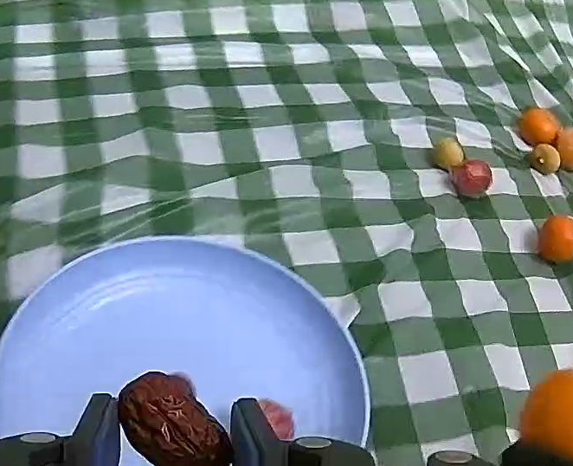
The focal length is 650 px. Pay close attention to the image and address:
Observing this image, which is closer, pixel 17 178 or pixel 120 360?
pixel 120 360

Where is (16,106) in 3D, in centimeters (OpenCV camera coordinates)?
(-21.3, -10.3, 47.6)

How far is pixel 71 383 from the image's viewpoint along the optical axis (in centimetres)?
32.8

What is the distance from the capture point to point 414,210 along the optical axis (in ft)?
1.58

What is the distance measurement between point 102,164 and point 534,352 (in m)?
0.33

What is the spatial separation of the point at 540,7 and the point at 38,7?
1.887 ft

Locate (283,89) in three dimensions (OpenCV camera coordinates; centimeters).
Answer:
(-0.1, -12.4, 55.3)

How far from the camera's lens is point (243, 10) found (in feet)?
2.00

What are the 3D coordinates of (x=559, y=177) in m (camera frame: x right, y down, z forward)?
(0.250, -0.051, 0.549)

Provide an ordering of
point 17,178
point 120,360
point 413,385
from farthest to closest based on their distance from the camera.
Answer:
point 17,178
point 413,385
point 120,360

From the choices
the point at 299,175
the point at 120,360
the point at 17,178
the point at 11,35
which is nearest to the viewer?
the point at 120,360

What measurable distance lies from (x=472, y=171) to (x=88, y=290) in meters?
0.30

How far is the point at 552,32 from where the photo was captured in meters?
0.70

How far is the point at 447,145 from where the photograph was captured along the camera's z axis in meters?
0.52

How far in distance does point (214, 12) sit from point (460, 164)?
0.911 ft

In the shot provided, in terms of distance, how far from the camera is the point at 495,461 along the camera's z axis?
1.145ft

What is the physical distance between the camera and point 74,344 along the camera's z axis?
13.48 inches

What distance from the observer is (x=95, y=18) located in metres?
0.57

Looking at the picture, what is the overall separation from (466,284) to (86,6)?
42.2cm

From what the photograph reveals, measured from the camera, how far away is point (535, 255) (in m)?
0.48

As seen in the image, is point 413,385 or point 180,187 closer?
point 413,385

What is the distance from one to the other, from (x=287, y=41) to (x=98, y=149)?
0.23m

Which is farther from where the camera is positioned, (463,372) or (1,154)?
(1,154)
